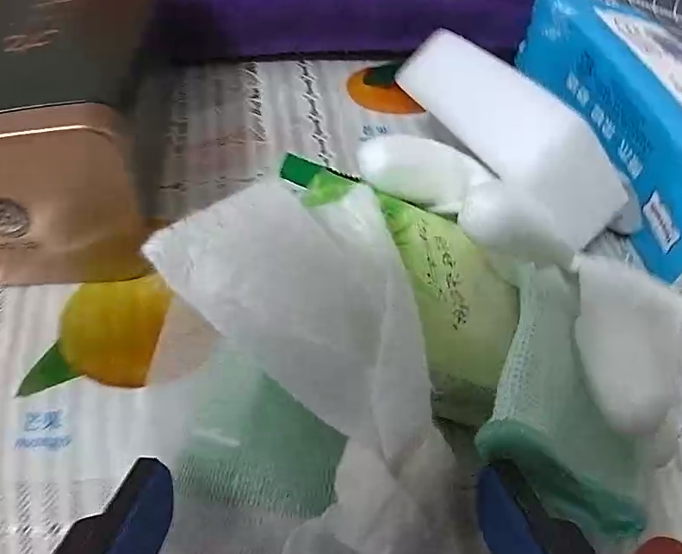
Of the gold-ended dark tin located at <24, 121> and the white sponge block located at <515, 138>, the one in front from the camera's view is the gold-ended dark tin.
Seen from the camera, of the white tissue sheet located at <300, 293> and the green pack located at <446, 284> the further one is the green pack.
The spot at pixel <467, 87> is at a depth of 16 cm.
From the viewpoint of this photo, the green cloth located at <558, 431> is 11 cm away.
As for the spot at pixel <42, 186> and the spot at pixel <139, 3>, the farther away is the spot at pixel <139, 3>.
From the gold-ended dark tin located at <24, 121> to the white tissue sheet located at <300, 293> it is 8 cm.
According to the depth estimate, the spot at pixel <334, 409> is 11 cm from the camera.
